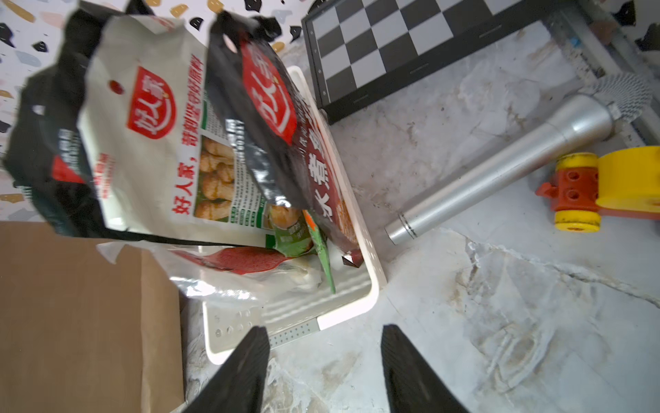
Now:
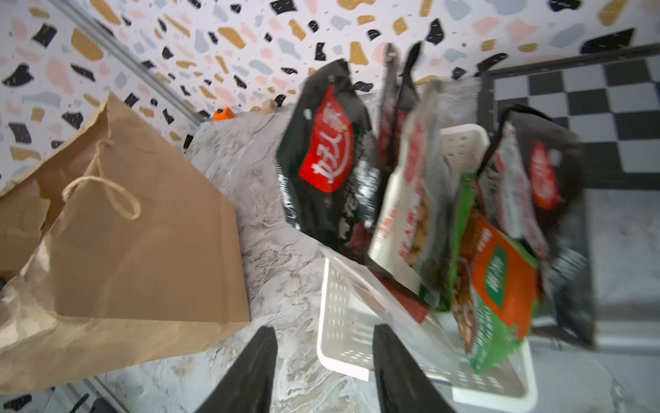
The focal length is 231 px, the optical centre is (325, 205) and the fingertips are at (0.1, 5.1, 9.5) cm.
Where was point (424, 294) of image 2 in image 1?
[273, 243]
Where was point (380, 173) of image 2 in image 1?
[72, 131]
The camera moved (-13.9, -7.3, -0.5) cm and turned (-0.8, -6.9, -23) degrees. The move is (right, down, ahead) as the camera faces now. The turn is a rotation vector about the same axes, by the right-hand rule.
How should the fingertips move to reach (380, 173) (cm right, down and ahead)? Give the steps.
Match in image 1: (72, 131)
Lens distortion: small
Without the rotation = (72, 131) rotated by (0.8, 6.9, 23) degrees = (167, 56)
Disparity in x = 167 − 380 = -213 px
Pixels from centre = 167 − 325 = -158 px
Depth = (focal length × move right − pixels from centre × move ahead) ÷ disparity = (231 × (-13.9) − (-158) × (-0.5)) ÷ (-213) = (-3210.9 − 79) ÷ (-213) = -3289.9 ÷ (-213) = 15.4 cm
Right of the camera = (x − centre x) × depth ÷ focal length = (380 − 325) × 15.4 ÷ 231 = 3.7 cm
Down from the camera = (y − centre y) × depth ÷ focal length = (173 − 205) × 15.4 ÷ 231 = -2.1 cm
From the fingertips = (right, down, depth) − fingertips = (3.7, -2.1, 15.4) − (0.1, 5.1, 9.5) = (3.6, -7.2, 5.9) cm
Is that point where the fingertips would close? no
